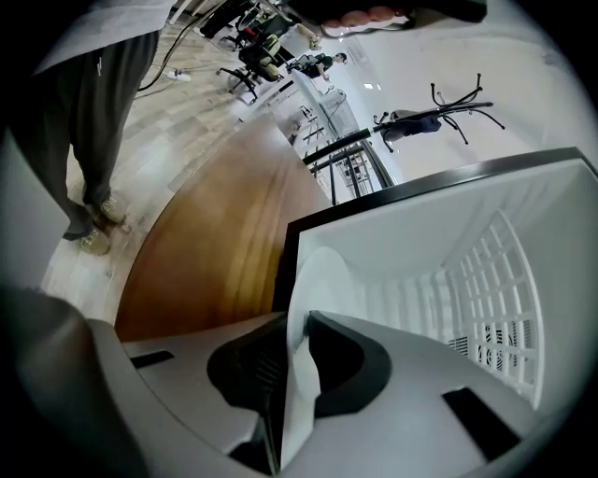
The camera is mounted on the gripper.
What distance separates the surface at column 201, row 170 from the camera, in cm? Roughly is fine. Spell it out.

Ten centimetres.

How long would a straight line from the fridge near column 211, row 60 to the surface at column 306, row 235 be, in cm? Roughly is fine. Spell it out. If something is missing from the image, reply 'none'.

none

Is the brown tabletop near column 216, row 251 nearer than 7 centimetres to the camera or not? Return a boolean. If something is missing from the image, reply 'none'.

False

